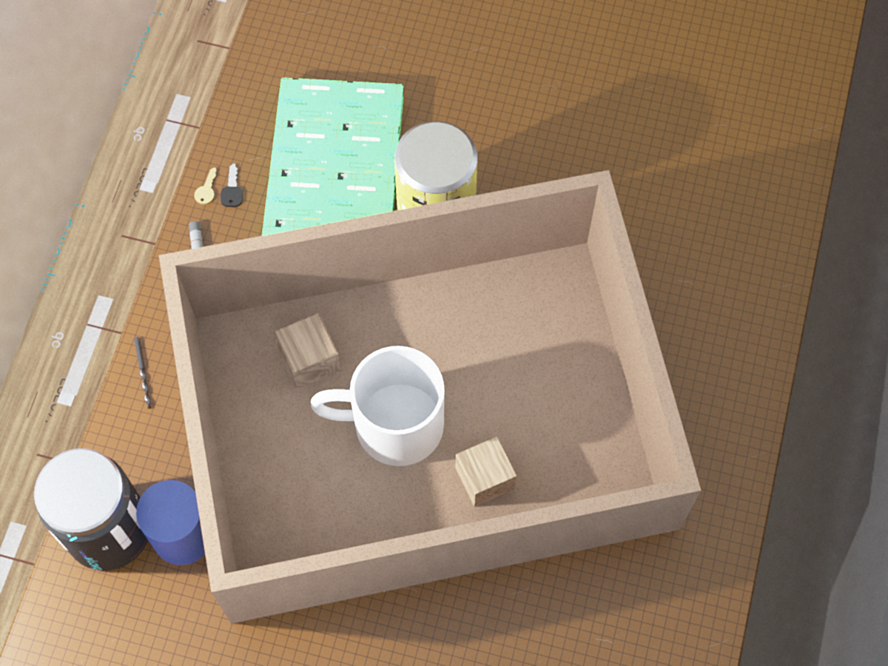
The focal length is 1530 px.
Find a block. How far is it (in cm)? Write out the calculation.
Position in the image: (307, 351)
Edges: (295, 322), (320, 379)
Apparent span = √((320 − 295)² + (379 − 322)²) = 62 px
Actual span ≈ 5.7 cm
Depth = focal length × actual span ÷ apparent span = 1530 × 5.7 ÷ 62 = 140.7 cm
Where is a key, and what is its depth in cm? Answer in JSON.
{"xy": [206, 190], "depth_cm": 146.9}
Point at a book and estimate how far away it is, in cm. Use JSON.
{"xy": [332, 152], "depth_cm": 146.6}
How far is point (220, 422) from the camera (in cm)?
138.0
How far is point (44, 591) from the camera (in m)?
1.32
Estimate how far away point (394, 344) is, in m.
1.41
